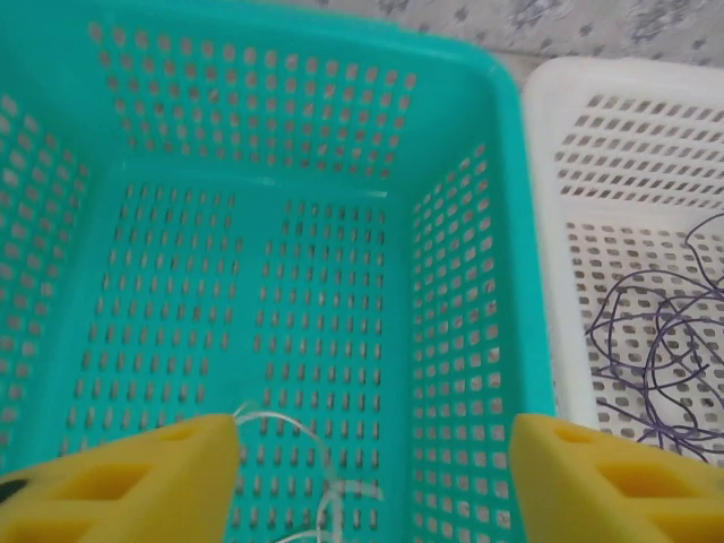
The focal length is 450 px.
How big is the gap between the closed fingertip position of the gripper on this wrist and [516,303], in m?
0.109

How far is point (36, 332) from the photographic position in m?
0.229

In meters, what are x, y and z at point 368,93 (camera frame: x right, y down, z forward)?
(0.000, -0.097, 0.241)

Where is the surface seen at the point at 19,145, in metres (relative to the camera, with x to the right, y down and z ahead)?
(-0.170, -0.062, 0.214)

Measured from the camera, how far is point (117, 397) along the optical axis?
23.6cm

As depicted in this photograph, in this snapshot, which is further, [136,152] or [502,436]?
[136,152]

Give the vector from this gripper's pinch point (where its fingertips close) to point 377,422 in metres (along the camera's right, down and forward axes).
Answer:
(0.004, 0.051, 0.160)

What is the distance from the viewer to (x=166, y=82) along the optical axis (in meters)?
0.236

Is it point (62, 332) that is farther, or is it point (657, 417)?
point (657, 417)

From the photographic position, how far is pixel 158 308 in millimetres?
255

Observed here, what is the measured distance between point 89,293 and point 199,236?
0.224 feet

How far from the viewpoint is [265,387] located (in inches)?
9.82

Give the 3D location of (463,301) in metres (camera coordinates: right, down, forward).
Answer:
(0.047, 0.014, 0.218)

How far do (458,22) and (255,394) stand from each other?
1.105ft

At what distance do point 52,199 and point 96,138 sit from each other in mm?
46

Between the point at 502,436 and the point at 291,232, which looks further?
the point at 291,232

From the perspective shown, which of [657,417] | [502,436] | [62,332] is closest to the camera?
[502,436]

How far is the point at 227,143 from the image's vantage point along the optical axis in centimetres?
27.1

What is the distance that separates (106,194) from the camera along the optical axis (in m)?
0.272

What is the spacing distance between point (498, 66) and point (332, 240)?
138 millimetres

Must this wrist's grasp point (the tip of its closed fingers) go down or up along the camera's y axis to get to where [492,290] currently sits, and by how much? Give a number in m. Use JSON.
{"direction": "up", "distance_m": 0.027}

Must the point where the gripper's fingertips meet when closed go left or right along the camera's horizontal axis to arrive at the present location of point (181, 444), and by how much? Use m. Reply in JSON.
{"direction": "left", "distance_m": 0.033}

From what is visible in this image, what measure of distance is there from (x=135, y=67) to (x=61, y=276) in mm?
121

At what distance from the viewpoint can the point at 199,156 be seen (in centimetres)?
28.0

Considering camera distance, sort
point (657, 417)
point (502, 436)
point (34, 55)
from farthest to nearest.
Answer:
point (657, 417) > point (34, 55) > point (502, 436)

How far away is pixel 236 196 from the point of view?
0.287 m

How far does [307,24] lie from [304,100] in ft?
0.130
